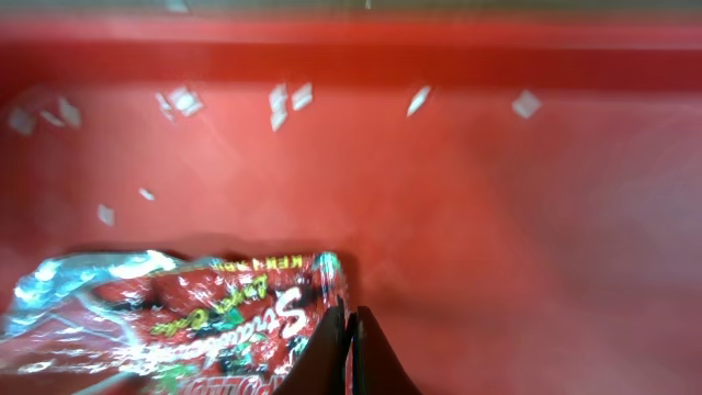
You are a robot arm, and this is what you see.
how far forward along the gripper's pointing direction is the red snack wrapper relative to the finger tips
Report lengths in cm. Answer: 0.8
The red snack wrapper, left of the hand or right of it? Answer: left
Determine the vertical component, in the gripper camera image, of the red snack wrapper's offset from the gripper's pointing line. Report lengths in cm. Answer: 0.8 down
